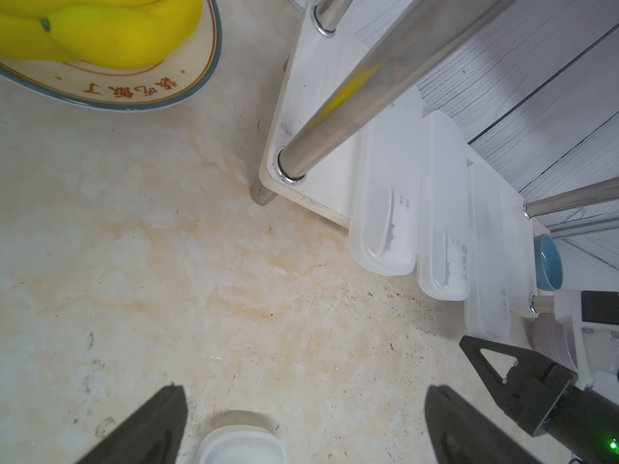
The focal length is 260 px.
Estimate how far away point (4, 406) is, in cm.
15.5
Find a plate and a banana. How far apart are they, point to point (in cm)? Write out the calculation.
Plate: pixel (151, 87), depth ≈ 21.3 cm
Banana: pixel (117, 37), depth ≈ 16.6 cm
Difference across the image ≈ 0.6 cm
Depth difference = 21.3 − 16.6 = 4.7 cm
Distance = √(difference across the image² + depth difference²) = √(0.6² + 4.7²) = 4.7 cm
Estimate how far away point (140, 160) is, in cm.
21.3
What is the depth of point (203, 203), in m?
0.234
